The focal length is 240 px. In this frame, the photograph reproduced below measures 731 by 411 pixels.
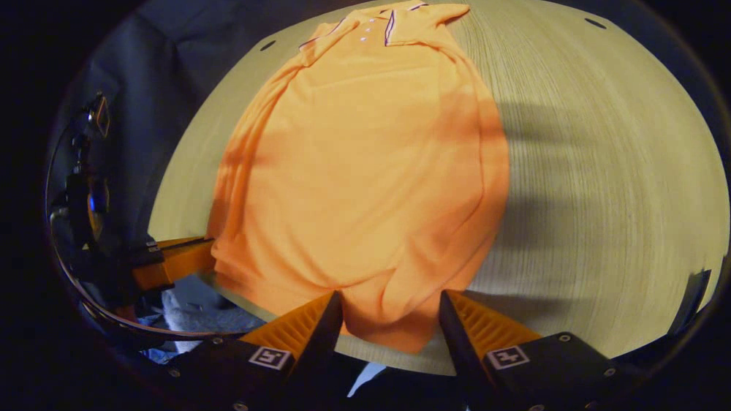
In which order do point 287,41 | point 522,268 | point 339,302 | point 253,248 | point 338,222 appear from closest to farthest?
point 522,268, point 339,302, point 338,222, point 253,248, point 287,41

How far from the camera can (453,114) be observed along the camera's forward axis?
0.159 metres

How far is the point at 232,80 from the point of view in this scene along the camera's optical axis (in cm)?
43.1

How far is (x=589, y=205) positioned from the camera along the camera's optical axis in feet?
0.341

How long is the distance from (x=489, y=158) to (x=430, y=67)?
0.424 feet

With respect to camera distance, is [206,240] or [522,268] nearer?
[522,268]

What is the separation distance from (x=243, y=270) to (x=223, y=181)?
0.122 meters

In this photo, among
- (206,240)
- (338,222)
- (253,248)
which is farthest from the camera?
(206,240)

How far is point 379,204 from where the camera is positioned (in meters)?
0.160

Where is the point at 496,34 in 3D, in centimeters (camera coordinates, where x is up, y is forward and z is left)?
(24.4, 18.3, -15.7)

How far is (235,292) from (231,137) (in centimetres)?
21.3

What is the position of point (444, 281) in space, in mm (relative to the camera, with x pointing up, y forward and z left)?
(-51, 126, -46)

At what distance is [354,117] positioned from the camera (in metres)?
0.197

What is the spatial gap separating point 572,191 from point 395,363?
0.181 m

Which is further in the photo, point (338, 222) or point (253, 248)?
point (253, 248)

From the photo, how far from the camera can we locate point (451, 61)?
0.591 ft

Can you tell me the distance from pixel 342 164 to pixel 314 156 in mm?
32

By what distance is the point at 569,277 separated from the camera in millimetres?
98

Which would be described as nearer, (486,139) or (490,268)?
(490,268)

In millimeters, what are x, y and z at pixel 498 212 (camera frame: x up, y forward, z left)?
(-5, 129, -82)

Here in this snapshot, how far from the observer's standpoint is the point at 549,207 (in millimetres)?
117

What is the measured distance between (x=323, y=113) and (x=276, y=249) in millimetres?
149

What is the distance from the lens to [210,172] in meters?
0.279
